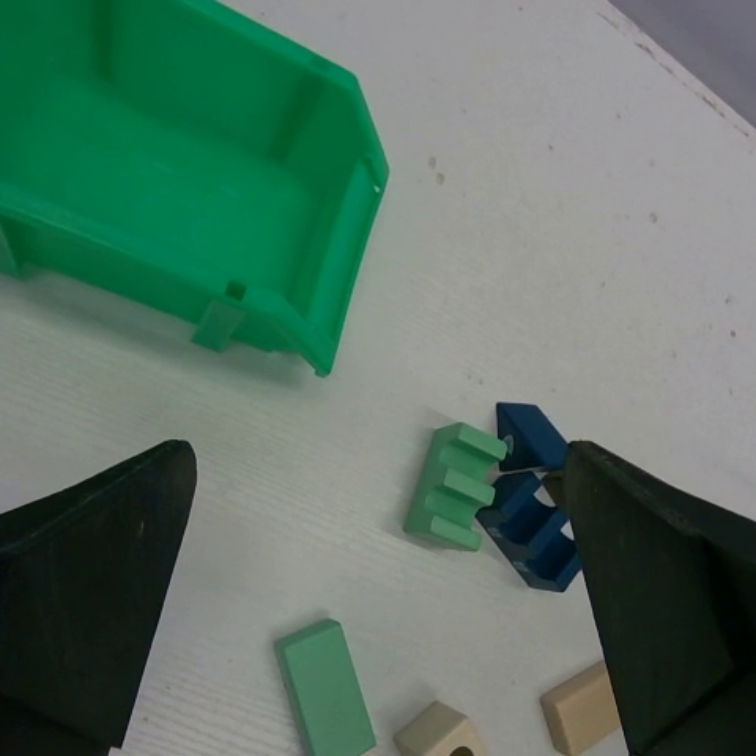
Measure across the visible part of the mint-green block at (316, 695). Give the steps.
Real span ≈ 3.1 cm
Opposite edges: (292, 703), (358, 683)
Apparent span = √((358 - 292)² + (703 - 683)²) = 69 px
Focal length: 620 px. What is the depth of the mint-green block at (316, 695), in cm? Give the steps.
Depth = focal length × real span / apparent span = 620 × 3.1 / 69 = 27.9 cm
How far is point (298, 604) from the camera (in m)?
0.292
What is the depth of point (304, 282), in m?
0.299
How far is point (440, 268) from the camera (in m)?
0.366
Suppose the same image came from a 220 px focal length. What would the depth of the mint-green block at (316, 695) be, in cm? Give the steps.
Depth = focal length × real span / apparent span = 220 × 3.1 / 69 = 9.9 cm
